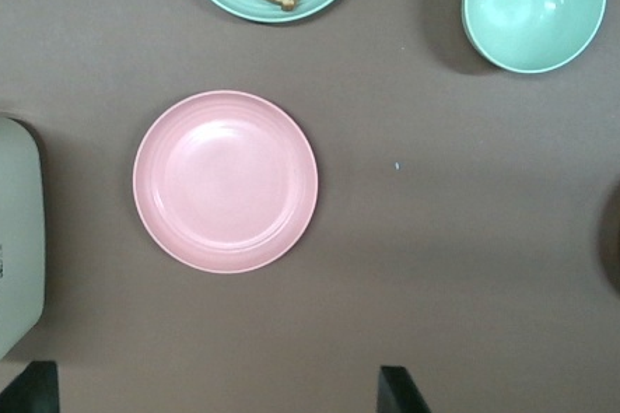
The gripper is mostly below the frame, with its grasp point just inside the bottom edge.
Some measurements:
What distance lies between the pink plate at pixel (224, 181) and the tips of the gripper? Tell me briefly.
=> About 44.5 cm straight-line.
